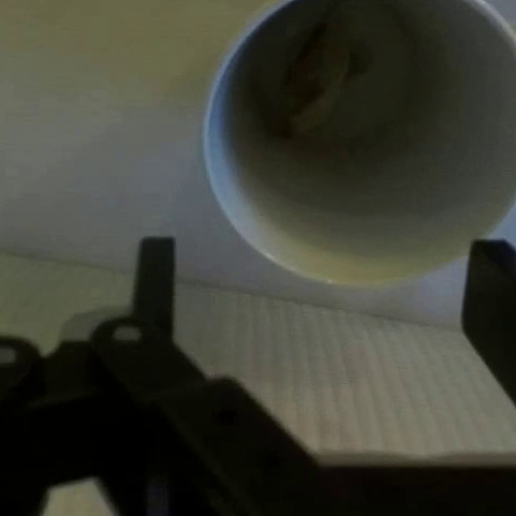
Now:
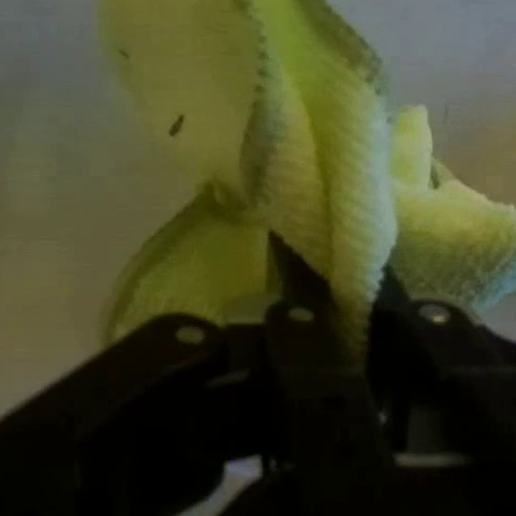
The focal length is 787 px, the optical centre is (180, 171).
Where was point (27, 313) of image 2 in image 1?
[54, 3]
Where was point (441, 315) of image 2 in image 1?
on the gripper
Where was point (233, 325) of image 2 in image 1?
on the gripper
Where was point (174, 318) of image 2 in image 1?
on the gripper
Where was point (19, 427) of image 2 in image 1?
on the gripper
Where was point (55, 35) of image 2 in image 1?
out of view
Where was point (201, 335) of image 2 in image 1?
on the gripper
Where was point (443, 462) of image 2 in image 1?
on the gripper
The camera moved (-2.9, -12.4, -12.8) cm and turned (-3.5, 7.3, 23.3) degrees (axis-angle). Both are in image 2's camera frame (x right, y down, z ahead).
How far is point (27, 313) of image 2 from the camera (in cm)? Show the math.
In image 1: (54, 3)
Lens distortion: small
With the camera's turn undone = (54, 3) rotated by (3.5, -7.3, -23.3) degrees = (-121, 34)
Shift in y = 34 - 313 = -279 px
Pixels from centre = 34 - 171 = -137 px
Depth = (focal length × move down - pixels from centre × move ahead) / shift = (787 × (-12.4) - (-137) × (-12.8)) / (-279) = (-9758.8 - 1753.6) / (-279) = -11512.4 / (-279) = 41.3 cm
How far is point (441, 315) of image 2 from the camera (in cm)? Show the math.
In image 1: it moves with the camera, so can't triangulate
Depth ≈ 12.7 cm
